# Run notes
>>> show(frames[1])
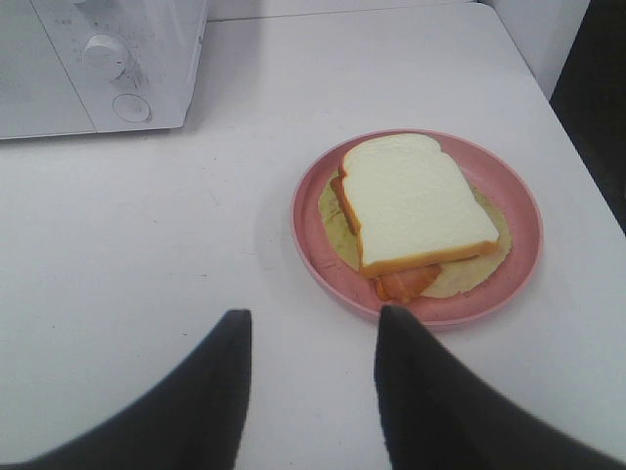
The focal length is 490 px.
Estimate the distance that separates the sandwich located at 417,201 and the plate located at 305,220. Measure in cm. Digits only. 10.0
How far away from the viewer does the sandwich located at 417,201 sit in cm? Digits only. 39.8
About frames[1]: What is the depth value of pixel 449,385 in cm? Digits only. 8.2
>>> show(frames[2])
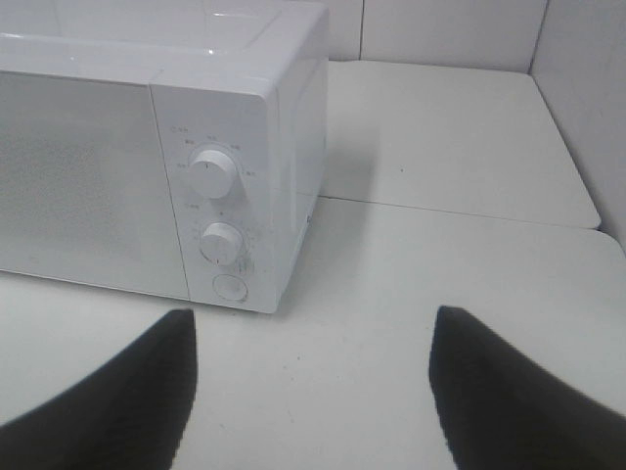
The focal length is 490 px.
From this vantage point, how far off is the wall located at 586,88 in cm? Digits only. 78.8
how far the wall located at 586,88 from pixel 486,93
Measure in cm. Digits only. 23.2
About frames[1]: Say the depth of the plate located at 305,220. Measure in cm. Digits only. 43.6
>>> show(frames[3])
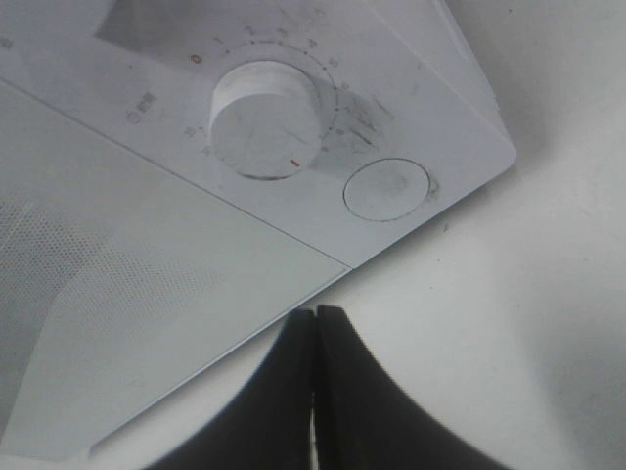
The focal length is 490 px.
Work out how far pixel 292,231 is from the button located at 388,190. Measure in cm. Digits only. 4.6
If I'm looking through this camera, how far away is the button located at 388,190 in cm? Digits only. 20.2
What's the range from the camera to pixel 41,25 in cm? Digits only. 12.9
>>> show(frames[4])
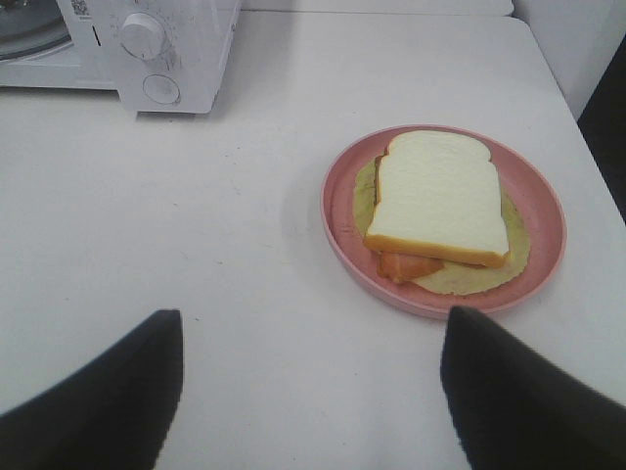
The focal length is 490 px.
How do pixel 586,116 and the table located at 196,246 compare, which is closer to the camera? table located at 196,246
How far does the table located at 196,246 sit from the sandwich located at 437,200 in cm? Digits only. 21.2
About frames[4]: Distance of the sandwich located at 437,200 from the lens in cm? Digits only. 39.8
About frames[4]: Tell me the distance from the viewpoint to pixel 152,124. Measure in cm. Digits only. 53.7
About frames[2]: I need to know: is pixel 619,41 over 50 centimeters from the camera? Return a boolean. true
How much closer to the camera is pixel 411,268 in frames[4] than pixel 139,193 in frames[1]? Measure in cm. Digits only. 10.5
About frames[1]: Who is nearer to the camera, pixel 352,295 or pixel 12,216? pixel 352,295
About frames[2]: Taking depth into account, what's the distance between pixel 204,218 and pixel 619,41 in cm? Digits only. 63.7
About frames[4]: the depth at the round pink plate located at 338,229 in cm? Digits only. 43.7
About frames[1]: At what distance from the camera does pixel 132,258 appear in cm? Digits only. 43.8
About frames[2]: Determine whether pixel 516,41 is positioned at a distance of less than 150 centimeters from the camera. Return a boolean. true
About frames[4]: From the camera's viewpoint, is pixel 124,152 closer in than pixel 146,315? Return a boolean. false
